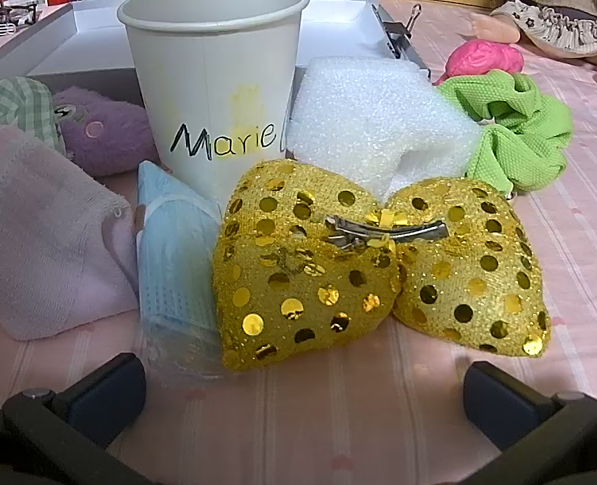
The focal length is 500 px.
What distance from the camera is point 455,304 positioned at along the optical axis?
14.4cm

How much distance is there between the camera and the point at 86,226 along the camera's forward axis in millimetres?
151

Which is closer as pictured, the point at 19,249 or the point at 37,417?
the point at 37,417

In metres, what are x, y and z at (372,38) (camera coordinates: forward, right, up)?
(0.395, 0.061, 0.172)

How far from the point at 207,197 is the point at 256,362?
0.091 m

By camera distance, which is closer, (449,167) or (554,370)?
(554,370)

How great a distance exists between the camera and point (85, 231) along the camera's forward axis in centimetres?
15.1

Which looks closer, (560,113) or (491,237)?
(491,237)

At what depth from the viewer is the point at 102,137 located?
0.215m

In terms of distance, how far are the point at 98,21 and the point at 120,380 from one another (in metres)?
0.439

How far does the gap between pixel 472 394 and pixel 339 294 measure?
0.157 feet

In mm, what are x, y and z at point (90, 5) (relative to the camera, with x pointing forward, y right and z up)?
(432, -209, 237)

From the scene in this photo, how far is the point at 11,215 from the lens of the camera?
0.142 m

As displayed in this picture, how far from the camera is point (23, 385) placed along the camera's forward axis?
146 millimetres

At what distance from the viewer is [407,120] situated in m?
0.189

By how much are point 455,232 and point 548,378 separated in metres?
0.061

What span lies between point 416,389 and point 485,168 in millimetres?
101

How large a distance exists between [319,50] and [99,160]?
23.0 cm

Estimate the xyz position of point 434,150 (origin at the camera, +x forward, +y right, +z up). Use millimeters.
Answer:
(189, 53, 36)

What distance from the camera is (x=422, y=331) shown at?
6.15 inches

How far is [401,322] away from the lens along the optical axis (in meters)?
0.172

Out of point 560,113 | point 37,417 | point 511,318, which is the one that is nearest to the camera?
point 37,417

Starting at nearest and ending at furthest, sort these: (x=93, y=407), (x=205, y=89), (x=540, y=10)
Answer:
(x=93, y=407) → (x=205, y=89) → (x=540, y=10)
